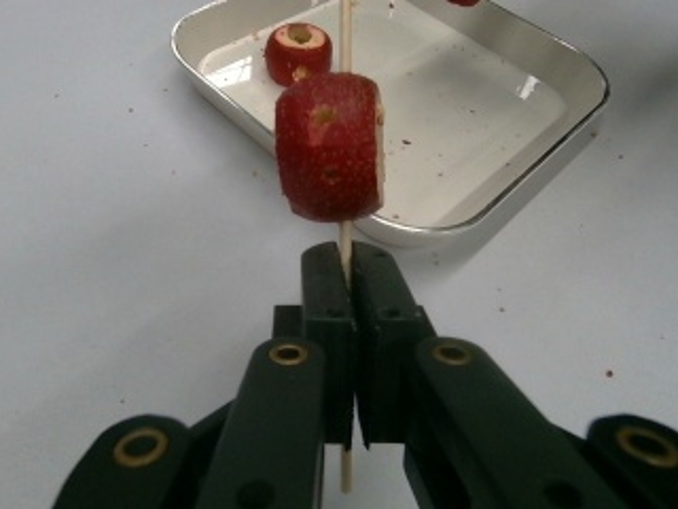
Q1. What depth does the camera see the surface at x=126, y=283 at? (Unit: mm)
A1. 141 millimeters.

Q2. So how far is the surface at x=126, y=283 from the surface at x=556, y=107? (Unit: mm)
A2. 202 millimeters.

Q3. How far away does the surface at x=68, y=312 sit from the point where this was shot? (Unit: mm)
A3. 132 millimeters.

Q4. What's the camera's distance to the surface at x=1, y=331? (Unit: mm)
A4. 125 millimeters.

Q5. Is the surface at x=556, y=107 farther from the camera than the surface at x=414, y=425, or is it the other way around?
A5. The surface at x=556, y=107.

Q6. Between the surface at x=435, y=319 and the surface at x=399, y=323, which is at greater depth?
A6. The surface at x=435, y=319.

